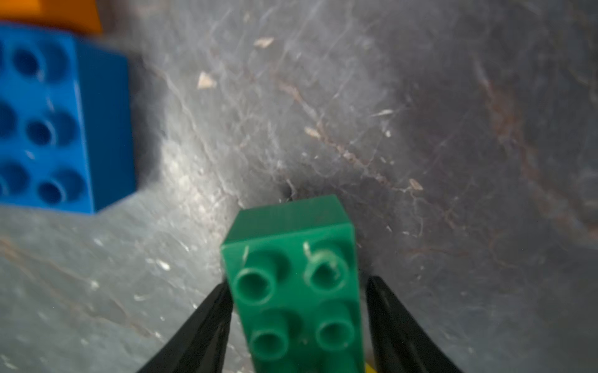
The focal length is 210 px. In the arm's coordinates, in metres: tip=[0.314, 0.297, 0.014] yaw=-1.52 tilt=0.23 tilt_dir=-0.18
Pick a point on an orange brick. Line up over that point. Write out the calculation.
Orange brick: at (71, 14)
Spot straight below the gripper: (295, 293)
Gap right in the image ≈ -0.066 m
Gap up in the image ≈ 0.101 m
Image right, in the arm's axes = (cos(yaw), sin(yaw)) = (cos(-1.52), sin(-1.52)) = (0.051, -0.999)
Image up, in the arm's axes = (-sin(yaw), cos(yaw)) = (0.999, 0.051)
Move = gap right × image right + gap up × image up = -0.066 × (0.051, -0.999) + 0.101 × (0.999, 0.051) = (0.098, 0.071) m
New position = tip + move = (0.314, 0.297) + (0.098, 0.071) = (0.412, 0.368) m
Distance to move = √(0.098² + 0.071²) = 0.121 m
Already lined up (within 0.02 m)? 0.121 ≥ 0.02, so no
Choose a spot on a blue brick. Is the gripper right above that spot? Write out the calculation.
Blue brick: at (67, 168)
Spot straight below the gripper: (295, 293)
Gap right in the image ≈ -0.069 m
Gap up in the image ≈ 0.061 m
Image right, in the arm's axes = (cos(yaw), sin(yaw)) = (cos(-1.52), sin(-1.52)) = (0.051, -0.999)
Image up, in the arm's axes = (-sin(yaw), cos(yaw)) = (0.999, 0.051)
Move = gap right × image right + gap up × image up = -0.069 × (0.051, -0.999) + 0.061 × (0.999, 0.051) = (0.057, 0.072) m
New position = tip + move = (0.314, 0.297) + (0.057, 0.072) = (0.371, 0.369) m
Distance to move = √(0.057² + 0.072²) = 0.092 m
Lined up (within 0.02 m)? 0.092 ≥ 0.02, so no
